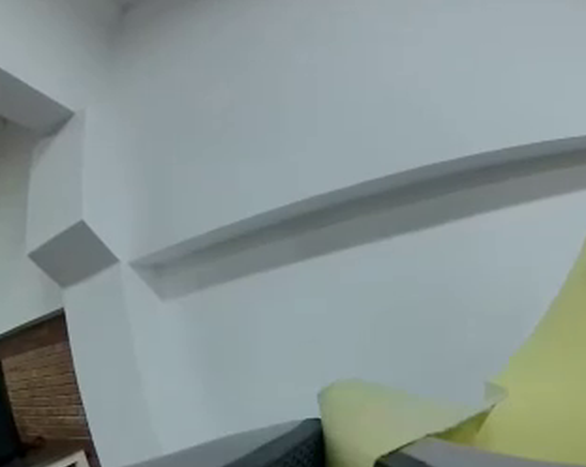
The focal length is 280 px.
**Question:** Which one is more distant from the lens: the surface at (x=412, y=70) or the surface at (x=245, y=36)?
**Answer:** The surface at (x=245, y=36)

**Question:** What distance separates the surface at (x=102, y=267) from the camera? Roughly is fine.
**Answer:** 40 inches

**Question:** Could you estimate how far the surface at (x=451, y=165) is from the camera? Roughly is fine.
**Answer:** 33 inches

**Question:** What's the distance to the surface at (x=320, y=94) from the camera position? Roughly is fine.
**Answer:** 38 inches

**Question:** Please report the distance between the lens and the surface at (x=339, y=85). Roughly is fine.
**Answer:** 37 inches

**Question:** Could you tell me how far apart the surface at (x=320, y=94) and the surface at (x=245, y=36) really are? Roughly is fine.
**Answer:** 19 inches

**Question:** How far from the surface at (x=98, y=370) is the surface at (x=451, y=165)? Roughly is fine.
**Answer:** 59 inches

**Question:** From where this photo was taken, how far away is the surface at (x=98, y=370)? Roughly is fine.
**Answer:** 37 inches

